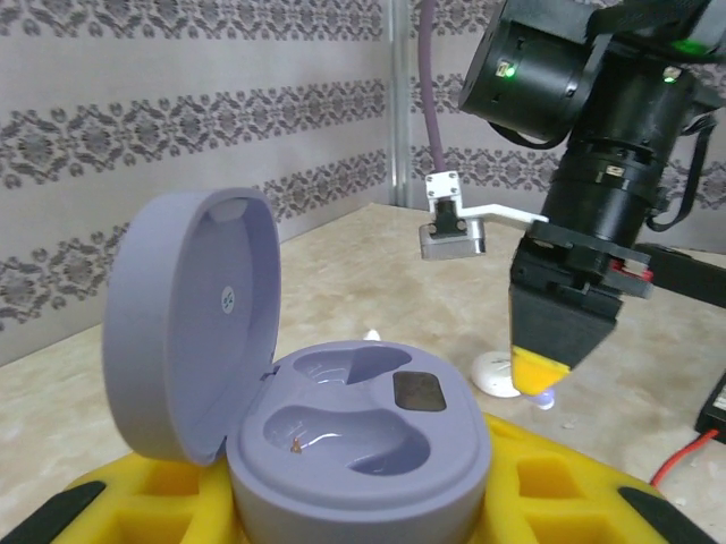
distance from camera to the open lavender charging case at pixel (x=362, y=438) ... 73 millimeters
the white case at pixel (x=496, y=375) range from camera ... 366 millimeters
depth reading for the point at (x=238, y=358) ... 93 millimeters
